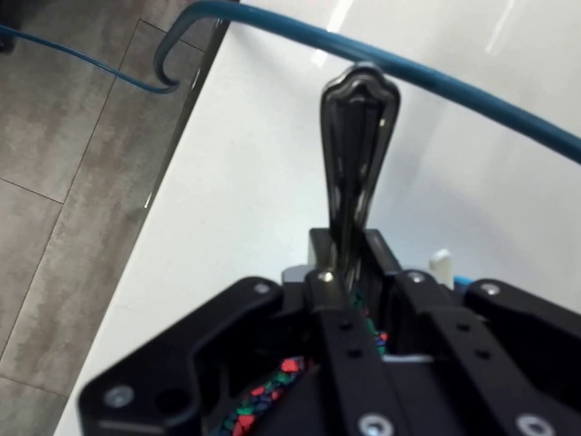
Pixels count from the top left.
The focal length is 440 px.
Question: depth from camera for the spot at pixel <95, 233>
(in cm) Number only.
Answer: 104.6

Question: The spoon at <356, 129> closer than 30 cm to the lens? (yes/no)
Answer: Yes.

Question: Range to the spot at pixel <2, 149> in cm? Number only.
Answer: 97.3

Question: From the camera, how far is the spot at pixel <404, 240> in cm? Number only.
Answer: 24.9

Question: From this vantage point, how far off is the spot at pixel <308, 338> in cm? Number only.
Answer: 12.2

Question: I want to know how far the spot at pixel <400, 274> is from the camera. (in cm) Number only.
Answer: 13.2

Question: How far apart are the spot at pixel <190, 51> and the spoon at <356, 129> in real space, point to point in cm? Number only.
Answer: 97.1

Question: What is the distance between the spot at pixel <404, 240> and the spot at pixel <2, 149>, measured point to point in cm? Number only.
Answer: 103.4

